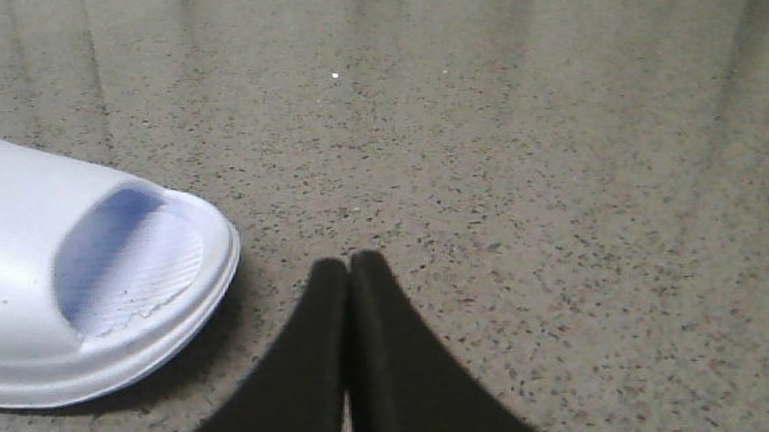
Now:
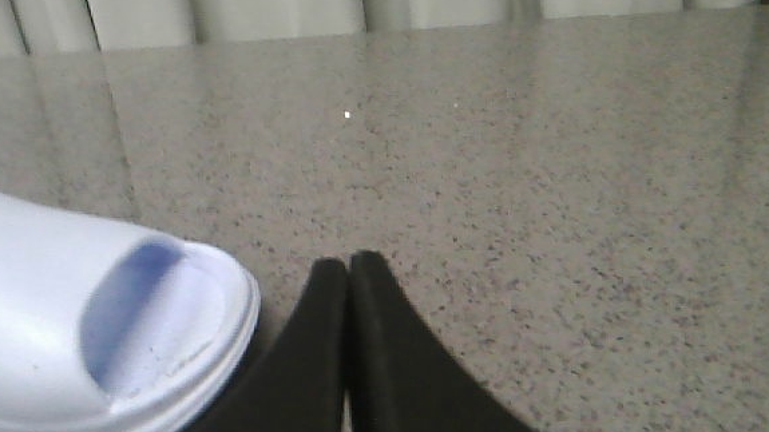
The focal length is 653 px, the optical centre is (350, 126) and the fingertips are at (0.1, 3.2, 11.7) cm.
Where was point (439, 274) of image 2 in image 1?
[421, 234]
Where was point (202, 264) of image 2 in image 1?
[182, 212]
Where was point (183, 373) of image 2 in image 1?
[158, 316]
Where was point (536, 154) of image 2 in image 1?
[524, 123]
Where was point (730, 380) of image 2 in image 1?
[705, 349]
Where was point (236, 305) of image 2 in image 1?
[216, 254]
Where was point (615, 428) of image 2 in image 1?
[589, 389]
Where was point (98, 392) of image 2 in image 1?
[69, 331]
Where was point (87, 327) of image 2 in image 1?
[60, 266]
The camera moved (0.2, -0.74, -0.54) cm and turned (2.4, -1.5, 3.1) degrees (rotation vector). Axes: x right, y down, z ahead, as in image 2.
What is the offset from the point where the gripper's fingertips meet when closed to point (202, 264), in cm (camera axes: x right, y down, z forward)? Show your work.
Same point in image 1: (182, 212)
Lens distortion: small
With the camera's turn undone = (182, 212) rotated by (-2.4, 1.5, -3.1) degrees = (205, 248)
Disparity in y = 248 − 264 = -16 px
Pixels from centre = 248 − 126 = 122 px
Depth = (focal length × move down − pixels from centre × move ahead) / disparity = (653 × (-0.74) − 122 × (-0.54)) / (-16) = (-483.22 − (-65.88)) / (-16) = -417.34 / (-16) = 26.1 cm
Right of the camera = (x − centre x) × depth / focal length = (202 − 350) × 26.1 / 653 = -5.9 cm
Down from the camera = (y − centre y) × depth / focal length = (264 − 126) × 26.1 / 653 = 5.5 cm
Offset = (right, down, depth) − fingertips = (-5.9, 5.5, 26.1) − (0.1, 3.2, 11.7) = (-6.0, 2.3, 14.4) cm
If I closed now, would that point be between the fingertips? no
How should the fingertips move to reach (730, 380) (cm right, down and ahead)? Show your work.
Same point in image 1: (705, 349)
Lens distortion: small
With the camera's turn undone = (705, 349) rotated by (-2.4, 1.5, -3.1) degrees = (746, 363)
Disparity in y = 363 − 380 = -17 px
Pixels from centre = 363 − 126 = 237 px
Depth = (focal length × move down − pixels from centre × move ahead) / disparity = (653 × (-0.74) − 237 × (-0.54)) / (-17) = (-483.22 − (-127.98)) / (-17) = -355.24 / (-17) = 20.9 cm
Right of the camera ≈ 12.0 cm
Down from the camera ≈ 8.0 cm
Offset = (right, down, depth) − fingertips = (12.0, 8.0, 20.9) − (0.1, 3.2, 11.7) = (11.9, 4.8, 9.2) cm
If I closed now, would that point be between the fingertips? no
